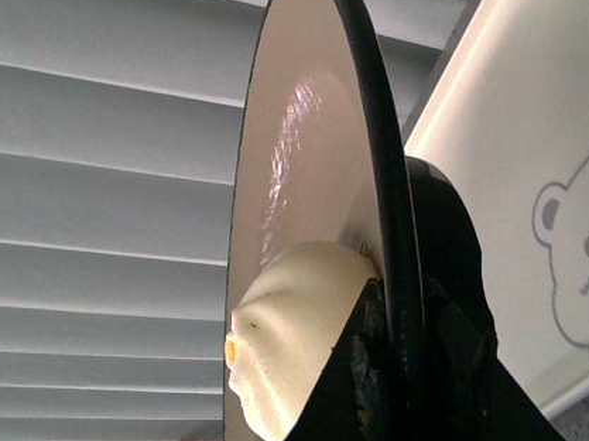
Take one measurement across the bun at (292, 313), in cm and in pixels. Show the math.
Real span ≈ 4.9 cm
Opposite edges: (241, 408), (330, 243)
Apparent span = sqrt((330 - 241)^2 + (408 - 243)^2) = 187 px
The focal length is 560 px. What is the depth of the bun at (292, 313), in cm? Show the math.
Depth = focal length * real span / apparent span = 560 * 4.9 / 187 = 14.7 cm
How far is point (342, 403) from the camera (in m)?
0.067
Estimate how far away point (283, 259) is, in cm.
15.4
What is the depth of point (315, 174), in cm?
20.8
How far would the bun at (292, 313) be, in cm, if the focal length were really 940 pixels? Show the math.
Depth = focal length * real span / apparent span = 940 * 4.9 / 187 = 24.6 cm
